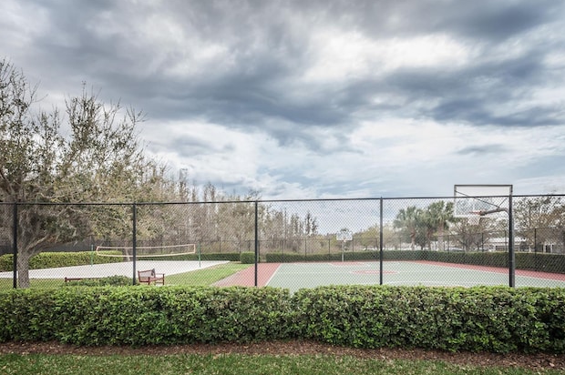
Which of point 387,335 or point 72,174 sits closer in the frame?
point 387,335

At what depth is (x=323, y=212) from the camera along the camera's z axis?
821 cm

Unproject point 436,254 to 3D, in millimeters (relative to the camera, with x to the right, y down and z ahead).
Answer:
(8476, 3678, 20479)

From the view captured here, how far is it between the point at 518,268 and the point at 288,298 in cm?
2050

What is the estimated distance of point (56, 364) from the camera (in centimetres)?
558

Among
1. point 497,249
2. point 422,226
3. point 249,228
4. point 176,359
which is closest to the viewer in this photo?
point 176,359

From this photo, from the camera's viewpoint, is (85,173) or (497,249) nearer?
(85,173)

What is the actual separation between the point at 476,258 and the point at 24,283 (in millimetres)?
22860

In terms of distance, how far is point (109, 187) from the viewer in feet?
36.8

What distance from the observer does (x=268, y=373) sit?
5.06m

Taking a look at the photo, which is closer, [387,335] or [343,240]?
[387,335]

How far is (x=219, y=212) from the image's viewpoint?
105 ft

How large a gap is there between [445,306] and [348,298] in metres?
1.54

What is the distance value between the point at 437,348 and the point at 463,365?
513 millimetres

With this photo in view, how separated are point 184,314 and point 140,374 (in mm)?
1236

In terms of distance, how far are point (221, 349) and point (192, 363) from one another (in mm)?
677

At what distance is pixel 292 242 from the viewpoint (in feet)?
46.6

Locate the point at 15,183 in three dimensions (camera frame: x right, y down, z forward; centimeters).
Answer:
(-769, -12, 1080)

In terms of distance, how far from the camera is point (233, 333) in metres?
6.18

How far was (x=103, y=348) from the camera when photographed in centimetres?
632

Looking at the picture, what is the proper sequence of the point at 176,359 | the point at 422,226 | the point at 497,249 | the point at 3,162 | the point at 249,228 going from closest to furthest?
the point at 176,359
the point at 3,162
the point at 422,226
the point at 497,249
the point at 249,228

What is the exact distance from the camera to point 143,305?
21.0ft

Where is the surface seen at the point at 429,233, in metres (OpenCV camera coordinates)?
(7.21, 2.26, 18.29)
